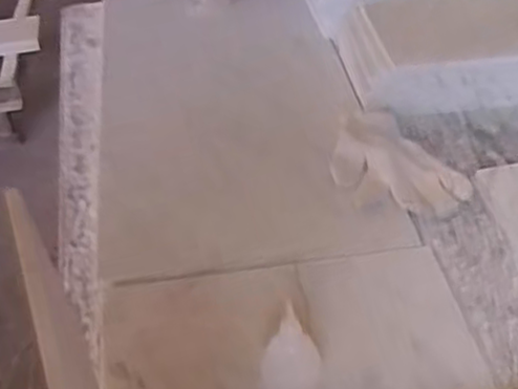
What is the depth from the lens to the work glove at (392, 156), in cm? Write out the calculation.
Edges: (342, 118), (456, 210)
Real span parallel to the image plane ~ 15.2 cm
Span in the image = sqrt((456 - 342)**2 + (210 - 118)**2) = 146 px
Focal length ~ 790 px
Depth = focal length * real span / span in the image = 790 * 15.2 / 146 = 82.2 cm
